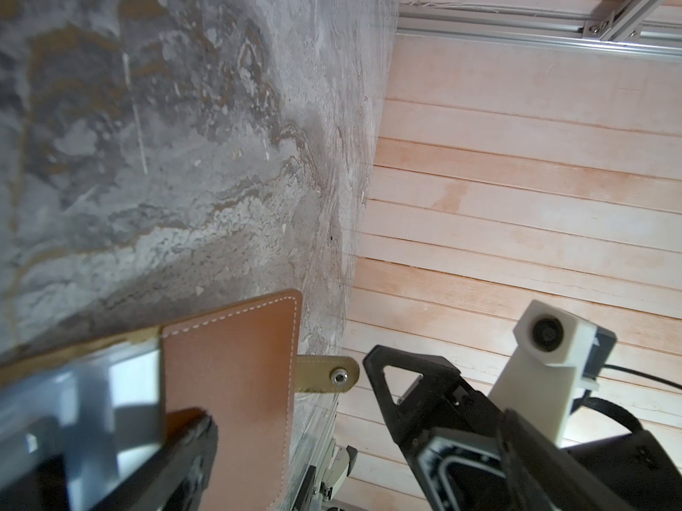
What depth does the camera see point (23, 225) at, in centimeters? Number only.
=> 5.8
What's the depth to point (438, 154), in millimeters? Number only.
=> 591
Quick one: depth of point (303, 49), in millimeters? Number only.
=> 165
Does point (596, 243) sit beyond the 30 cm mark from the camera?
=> Yes
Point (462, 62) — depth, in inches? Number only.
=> 22.3
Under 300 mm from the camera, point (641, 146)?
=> No
